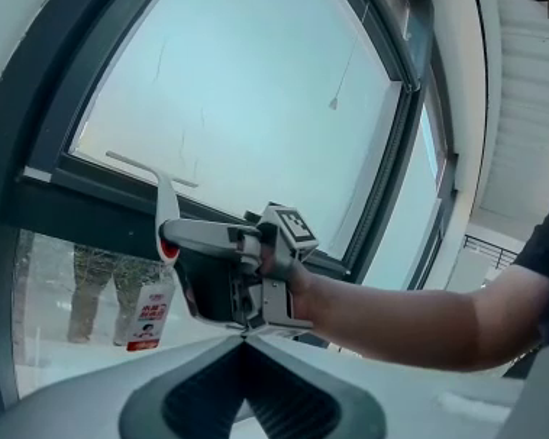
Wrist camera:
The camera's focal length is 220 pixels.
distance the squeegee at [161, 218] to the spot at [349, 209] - 26 inches
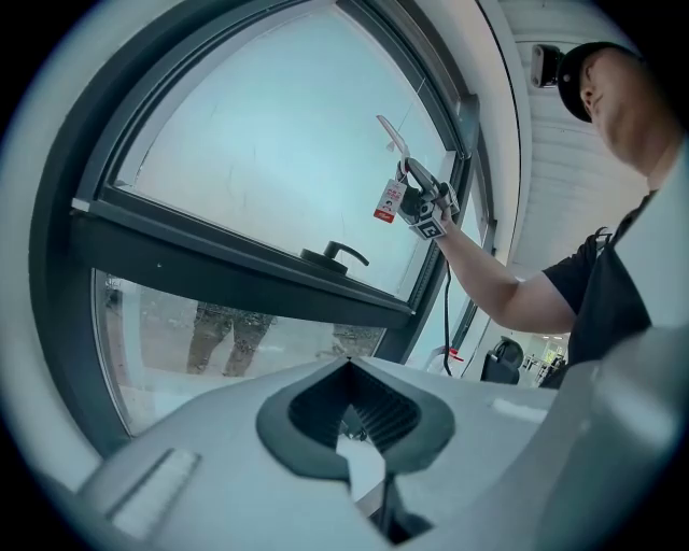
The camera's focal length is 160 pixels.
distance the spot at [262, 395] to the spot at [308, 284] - 9 inches
